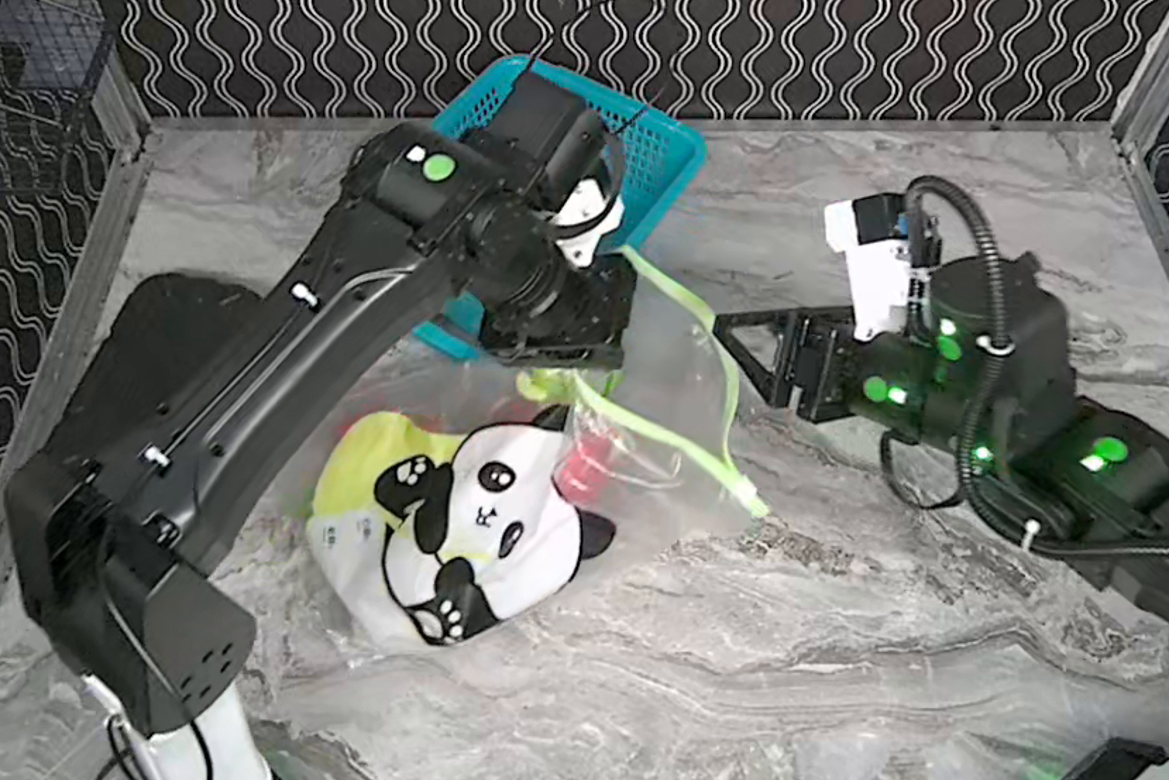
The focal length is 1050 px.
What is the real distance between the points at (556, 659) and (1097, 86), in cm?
89.6
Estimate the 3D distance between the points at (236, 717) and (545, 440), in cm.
27.0
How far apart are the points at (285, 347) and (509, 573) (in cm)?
36.6
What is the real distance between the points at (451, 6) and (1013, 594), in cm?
79.6
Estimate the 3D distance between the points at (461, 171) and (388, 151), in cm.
4.1
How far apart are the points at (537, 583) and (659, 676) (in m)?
0.157
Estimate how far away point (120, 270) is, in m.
1.119
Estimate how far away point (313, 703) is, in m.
0.838
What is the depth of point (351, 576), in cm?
80.3
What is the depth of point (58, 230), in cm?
113.3
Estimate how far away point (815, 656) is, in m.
0.860
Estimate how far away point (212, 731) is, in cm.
57.0
